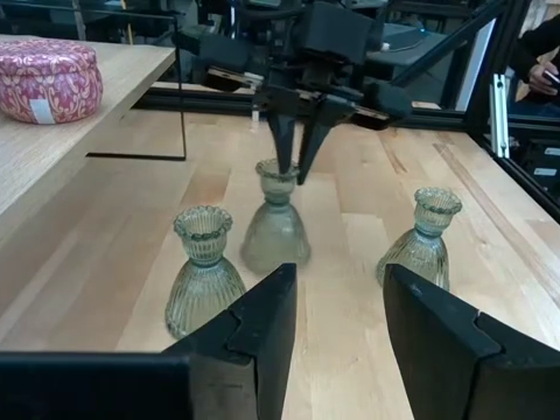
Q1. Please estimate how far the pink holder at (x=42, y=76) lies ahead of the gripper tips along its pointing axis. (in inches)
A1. Something like 5.4 in.

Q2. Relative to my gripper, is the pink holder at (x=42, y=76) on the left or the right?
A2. From what I can see, left.

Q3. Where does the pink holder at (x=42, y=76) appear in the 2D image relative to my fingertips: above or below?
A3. The pink holder at (x=42, y=76) appears above the fingertips in the 2D image.

